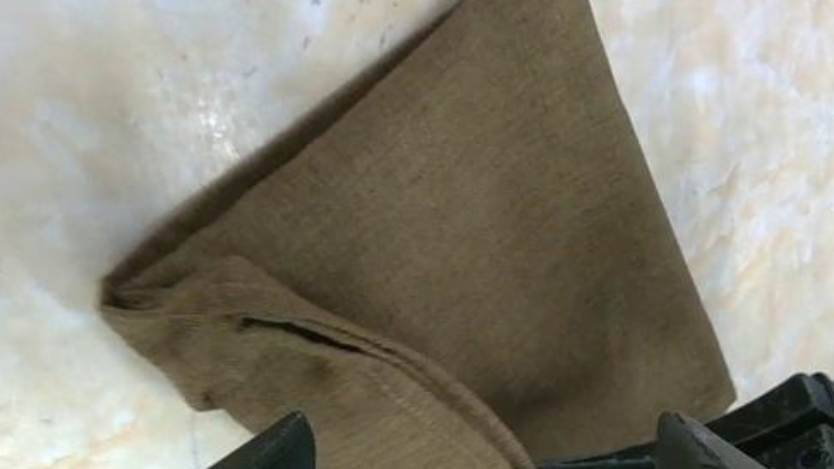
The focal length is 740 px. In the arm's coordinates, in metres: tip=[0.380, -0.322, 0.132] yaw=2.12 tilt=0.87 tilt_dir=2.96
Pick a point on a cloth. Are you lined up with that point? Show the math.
Cloth: at (421, 284)
Going straight down, the gripper lands at: (299, 342)
Offset right in the picture ≈ 0.058 m
Offset up in the picture ≈ 0.007 m
Picture right, in the arm's axes = (cos(yaw), sin(yaw)) = (cos(2.12), sin(2.12)) = (-0.522, 0.853)
Picture up, in the arm's axes = (-sin(yaw), cos(yaw)) = (-0.853, -0.522)
Move = offset right × picture right + offset up × picture up = 0.058 × (-0.522, 0.853) + 0.007 × (-0.853, -0.522) = (-0.036, 0.046) m
Goal = tip + move = (0.380, -0.322) + (-0.036, 0.046) = (0.344, -0.276) m
Length of the move = √((-0.036)² + 0.046²) = 0.058 m
Lined up (within 0.02 m)? 0.058 ≥ 0.02, so no
